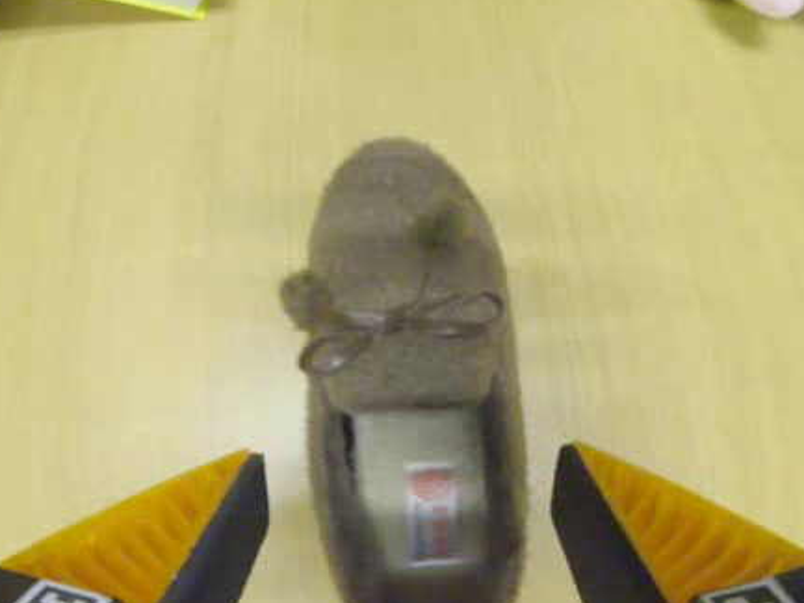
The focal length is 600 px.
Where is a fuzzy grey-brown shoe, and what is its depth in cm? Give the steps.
Position in the image: (400, 294)
Endpoints: (309, 411), (515, 379)
Span in pixels = sqrt((515 - 309)^2 + (411 - 379)^2) = 208 px
Physical span ≈ 7.3 cm
Depth = focal length * physical span / span in pixels = 600 * 7.3 / 208 = 21.1 cm
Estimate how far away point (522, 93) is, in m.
0.345
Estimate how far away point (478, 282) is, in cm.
21.6
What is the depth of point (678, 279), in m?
0.291
